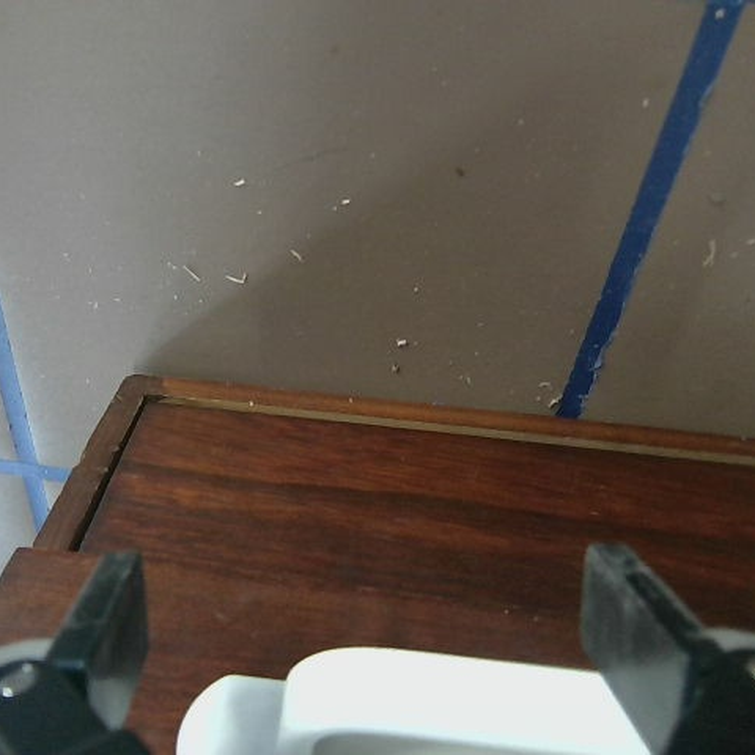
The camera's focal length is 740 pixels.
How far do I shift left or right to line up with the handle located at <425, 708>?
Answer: right by 1.6 centimetres
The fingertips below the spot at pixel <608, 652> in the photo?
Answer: no
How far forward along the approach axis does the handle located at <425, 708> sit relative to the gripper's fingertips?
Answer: around 1.2 centimetres
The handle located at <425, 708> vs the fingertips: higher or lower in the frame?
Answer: lower
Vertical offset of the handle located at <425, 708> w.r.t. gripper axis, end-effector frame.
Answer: down by 4.6 centimetres
